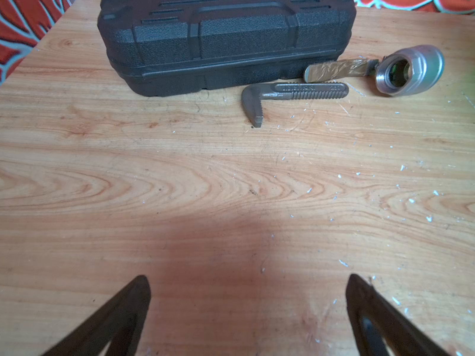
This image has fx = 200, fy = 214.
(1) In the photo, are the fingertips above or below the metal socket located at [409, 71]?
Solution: Below
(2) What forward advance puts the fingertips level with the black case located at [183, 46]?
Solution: 0.140m
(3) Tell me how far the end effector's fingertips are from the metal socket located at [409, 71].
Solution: 0.254m
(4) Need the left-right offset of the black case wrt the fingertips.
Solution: 0.054m to the left
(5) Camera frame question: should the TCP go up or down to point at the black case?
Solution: Up
